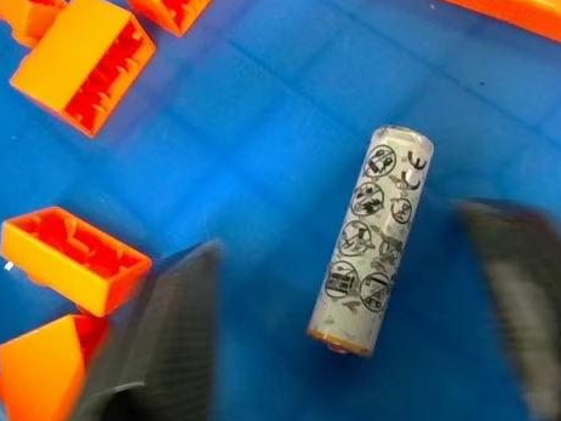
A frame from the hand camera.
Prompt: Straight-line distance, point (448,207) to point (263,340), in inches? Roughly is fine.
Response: around 2 inches

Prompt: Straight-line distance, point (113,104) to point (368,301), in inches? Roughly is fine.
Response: around 3 inches

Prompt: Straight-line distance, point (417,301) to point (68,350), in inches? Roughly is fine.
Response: around 3 inches

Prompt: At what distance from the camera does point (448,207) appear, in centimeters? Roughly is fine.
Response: around 11 centimeters

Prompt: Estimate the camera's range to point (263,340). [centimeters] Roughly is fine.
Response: around 11 centimeters

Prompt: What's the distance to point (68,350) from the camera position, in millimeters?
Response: around 99 millimeters

